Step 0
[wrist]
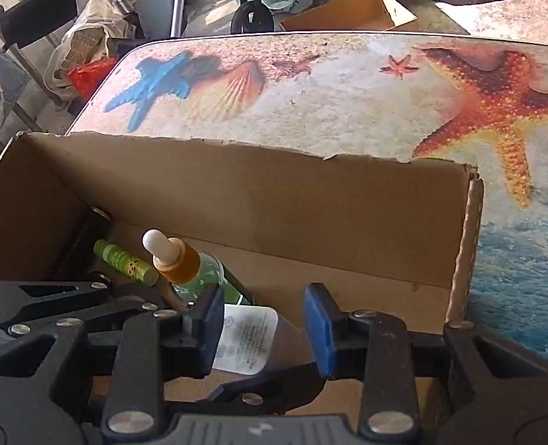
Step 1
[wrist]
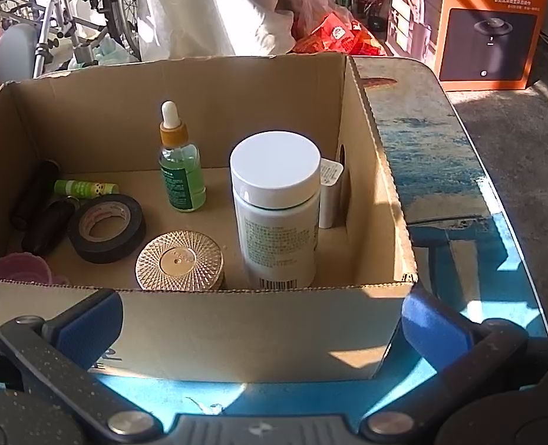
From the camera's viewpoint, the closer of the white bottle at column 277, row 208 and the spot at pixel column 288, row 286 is the white bottle at column 277, row 208.
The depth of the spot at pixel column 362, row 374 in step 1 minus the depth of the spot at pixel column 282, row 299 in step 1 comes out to 7.3 centimetres.
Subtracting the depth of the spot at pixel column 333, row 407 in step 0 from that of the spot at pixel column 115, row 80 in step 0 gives 27.2 centimetres.
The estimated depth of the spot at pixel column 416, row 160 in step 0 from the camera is 17.2 centimetres.
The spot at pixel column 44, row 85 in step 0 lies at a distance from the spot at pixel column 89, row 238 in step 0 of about 137.3 centimetres.
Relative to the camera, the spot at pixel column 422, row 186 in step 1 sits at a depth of 38.9 centimetres.
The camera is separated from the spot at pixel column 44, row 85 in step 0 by 142.0 centimetres.
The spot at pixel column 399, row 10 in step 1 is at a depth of 147.6 centimetres.
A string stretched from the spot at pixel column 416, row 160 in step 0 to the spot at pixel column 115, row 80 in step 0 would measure 44.9 centimetres.
